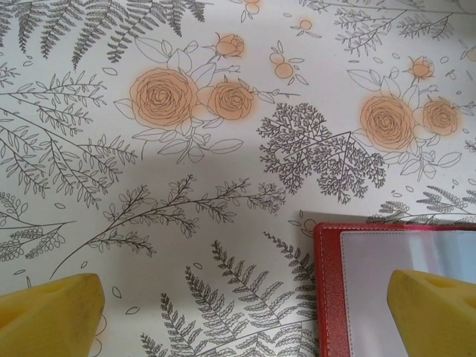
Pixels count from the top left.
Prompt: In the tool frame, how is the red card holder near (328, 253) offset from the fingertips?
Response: right: 0.045m, down: 0.032m, forward: 0.053m

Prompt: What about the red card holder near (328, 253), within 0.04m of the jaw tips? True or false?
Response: false

